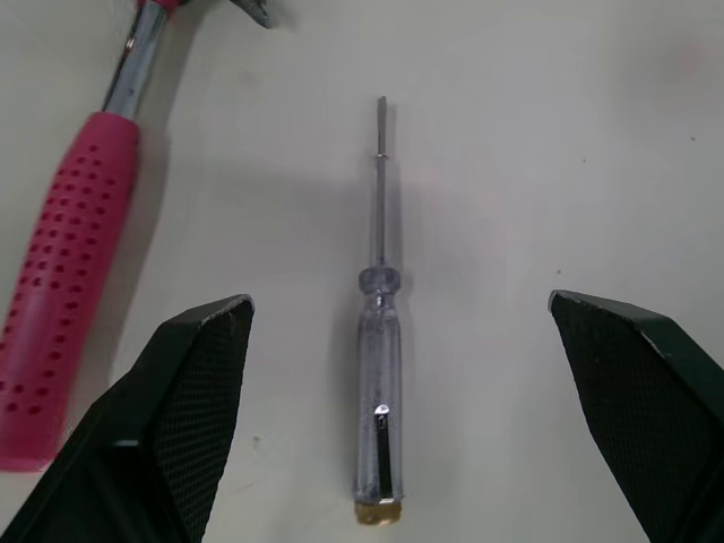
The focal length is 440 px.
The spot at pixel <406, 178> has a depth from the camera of 0.150 metres.
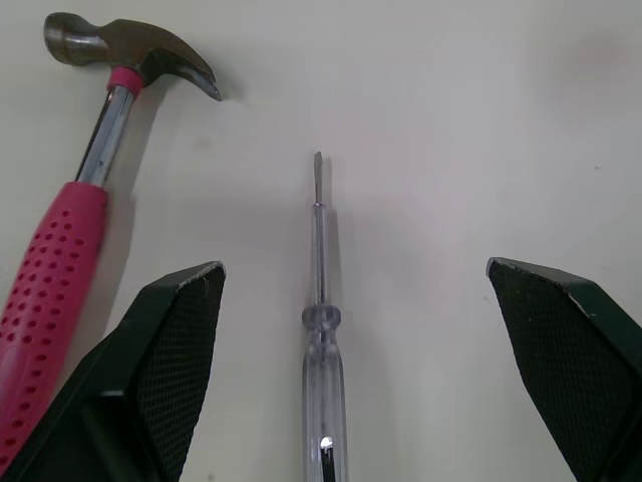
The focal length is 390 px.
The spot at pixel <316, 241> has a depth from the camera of 0.147 metres.
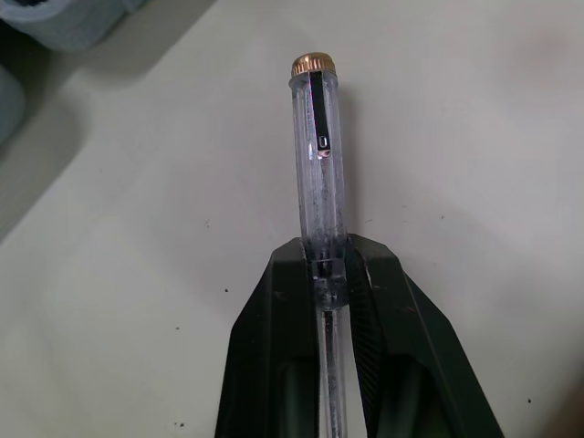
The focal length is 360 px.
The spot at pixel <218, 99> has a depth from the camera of 0.112 metres.
